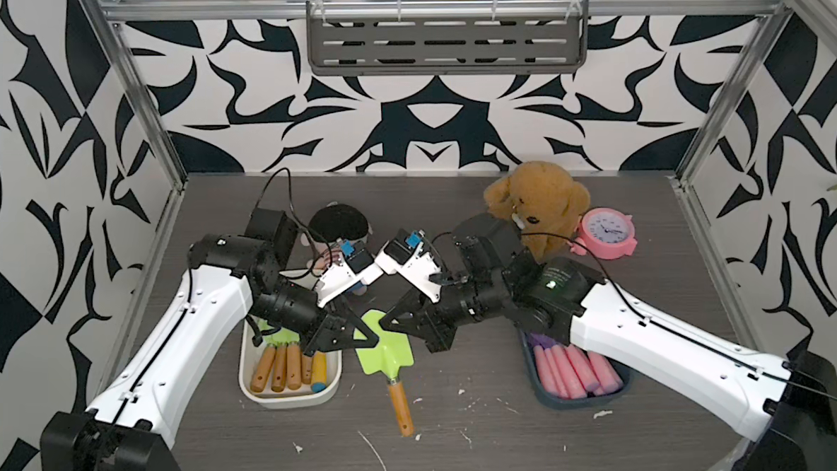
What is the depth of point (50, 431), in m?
0.418
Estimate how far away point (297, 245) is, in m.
0.709
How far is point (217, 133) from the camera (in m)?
1.190
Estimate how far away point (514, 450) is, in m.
0.853
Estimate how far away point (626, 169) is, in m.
1.266
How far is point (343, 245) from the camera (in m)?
0.671
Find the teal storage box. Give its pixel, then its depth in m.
(594, 400), 0.873 m
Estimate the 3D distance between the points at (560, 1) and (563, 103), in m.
0.240
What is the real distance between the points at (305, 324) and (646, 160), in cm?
93.7
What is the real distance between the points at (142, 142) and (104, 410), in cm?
84.1
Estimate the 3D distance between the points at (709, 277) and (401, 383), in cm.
70.5
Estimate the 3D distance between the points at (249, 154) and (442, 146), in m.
0.441
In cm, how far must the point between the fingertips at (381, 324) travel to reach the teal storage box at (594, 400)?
40.2
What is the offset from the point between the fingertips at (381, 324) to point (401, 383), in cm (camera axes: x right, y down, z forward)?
2.7, 8.7, 2.9
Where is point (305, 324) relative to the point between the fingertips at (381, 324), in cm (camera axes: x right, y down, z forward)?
-9.2, -0.9, -5.3
